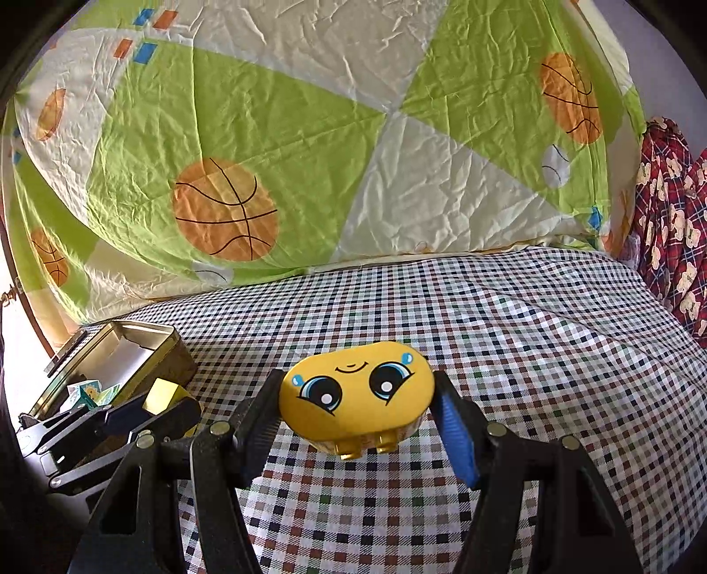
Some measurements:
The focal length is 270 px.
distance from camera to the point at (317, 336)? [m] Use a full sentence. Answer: The point at (317, 336) has a depth from the camera of 0.271 m.
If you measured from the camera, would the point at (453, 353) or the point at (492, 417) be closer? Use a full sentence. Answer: Between the point at (453, 353) and the point at (492, 417), the one closer to the camera is the point at (492, 417).
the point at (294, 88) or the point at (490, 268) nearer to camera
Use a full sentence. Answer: The point at (294, 88) and the point at (490, 268) differ in depth, and the closer of them is the point at (294, 88).
